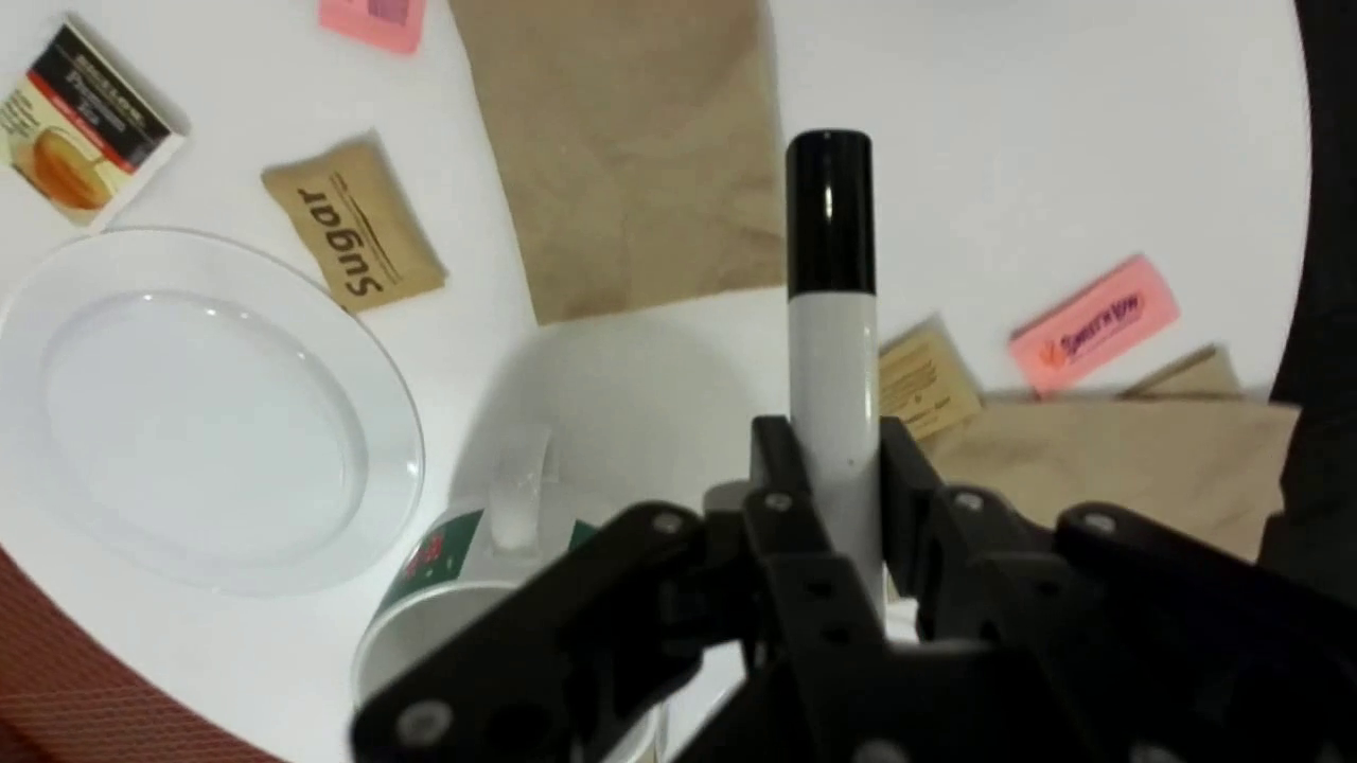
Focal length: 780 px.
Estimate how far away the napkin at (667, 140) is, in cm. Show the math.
Physical span ≈ 10.4 cm
Edges: (496, 162), (777, 127)
Span in pixels = √((777 − 496)² + (162 − 127)²) = 283 px
Depth = focal length × physical span ÷ span in pixels = 780 × 10.4 ÷ 283 = 28.7 cm
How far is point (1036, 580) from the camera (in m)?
0.100
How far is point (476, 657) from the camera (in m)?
0.092
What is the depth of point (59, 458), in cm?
35.4
